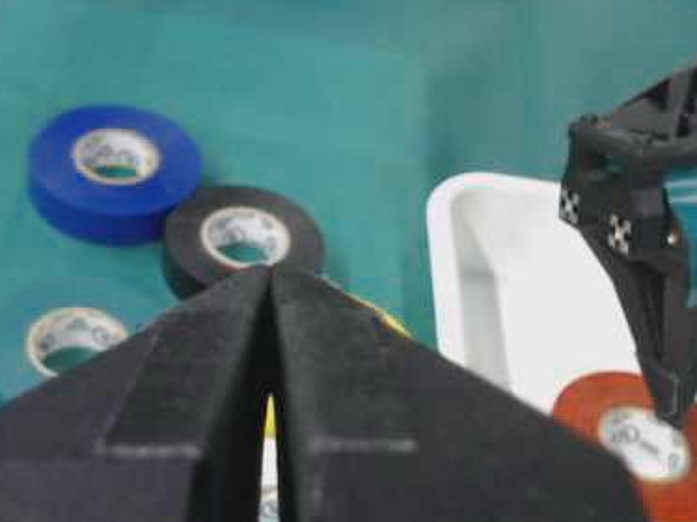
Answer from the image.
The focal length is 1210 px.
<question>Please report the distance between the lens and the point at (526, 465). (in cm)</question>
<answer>7.0 cm</answer>
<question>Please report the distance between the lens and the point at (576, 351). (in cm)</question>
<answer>54.0 cm</answer>
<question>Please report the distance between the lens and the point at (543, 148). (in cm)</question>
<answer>64.8 cm</answer>
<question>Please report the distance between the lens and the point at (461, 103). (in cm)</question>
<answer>66.1 cm</answer>
